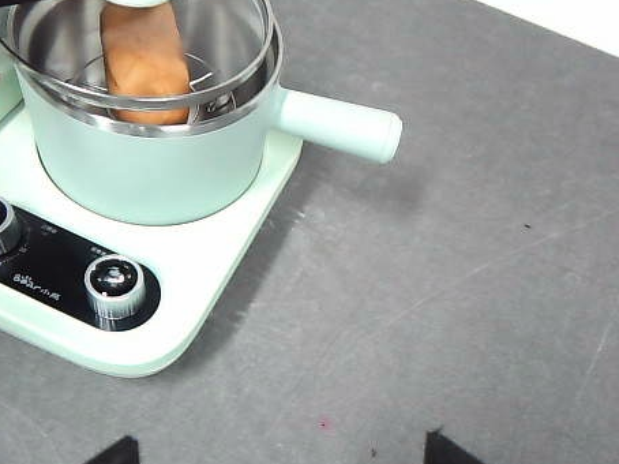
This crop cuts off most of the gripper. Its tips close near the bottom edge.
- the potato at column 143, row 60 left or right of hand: left
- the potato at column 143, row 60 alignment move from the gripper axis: left: 3.1 inches, up: 3.0 inches
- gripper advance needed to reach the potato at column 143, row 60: 11.0 inches
